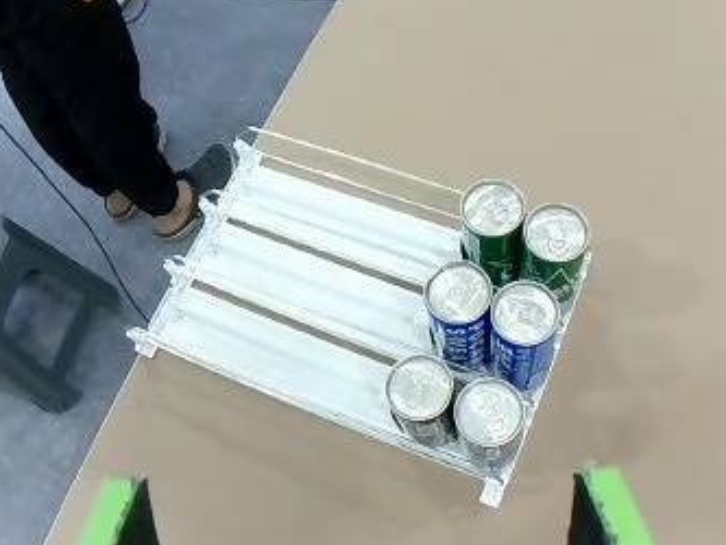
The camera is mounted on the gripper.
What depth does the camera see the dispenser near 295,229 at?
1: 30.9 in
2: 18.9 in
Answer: 1
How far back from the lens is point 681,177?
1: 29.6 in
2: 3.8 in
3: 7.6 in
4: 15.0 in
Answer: 1
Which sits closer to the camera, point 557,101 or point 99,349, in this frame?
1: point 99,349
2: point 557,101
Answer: 2
